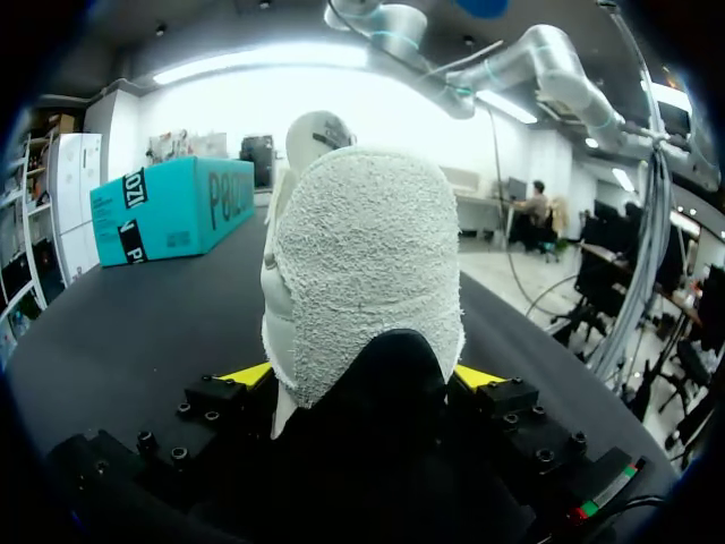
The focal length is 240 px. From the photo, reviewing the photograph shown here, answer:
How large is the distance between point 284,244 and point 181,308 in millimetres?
199

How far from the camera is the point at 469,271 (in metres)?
2.405

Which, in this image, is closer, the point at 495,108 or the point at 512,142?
the point at 495,108

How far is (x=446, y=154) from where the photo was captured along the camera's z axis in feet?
10.293

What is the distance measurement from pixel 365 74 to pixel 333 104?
2.227 feet

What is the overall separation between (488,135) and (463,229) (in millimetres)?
1780

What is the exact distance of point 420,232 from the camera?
6.4cm

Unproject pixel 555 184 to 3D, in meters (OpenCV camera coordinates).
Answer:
(3.580, -1.752, 3.133)

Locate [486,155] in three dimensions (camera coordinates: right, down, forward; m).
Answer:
(2.087, -2.076, 3.295)

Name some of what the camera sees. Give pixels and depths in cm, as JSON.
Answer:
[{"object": "shoe", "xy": [363, 261], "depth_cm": 6.4}]

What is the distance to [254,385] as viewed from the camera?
0.253 ft

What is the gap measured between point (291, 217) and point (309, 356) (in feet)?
0.133

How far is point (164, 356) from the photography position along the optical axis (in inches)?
4.91

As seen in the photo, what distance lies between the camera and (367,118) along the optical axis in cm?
265.6

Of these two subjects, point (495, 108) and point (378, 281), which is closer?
point (378, 281)

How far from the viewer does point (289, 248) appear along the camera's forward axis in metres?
0.065

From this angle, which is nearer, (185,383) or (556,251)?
(185,383)

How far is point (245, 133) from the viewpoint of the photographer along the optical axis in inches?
90.29
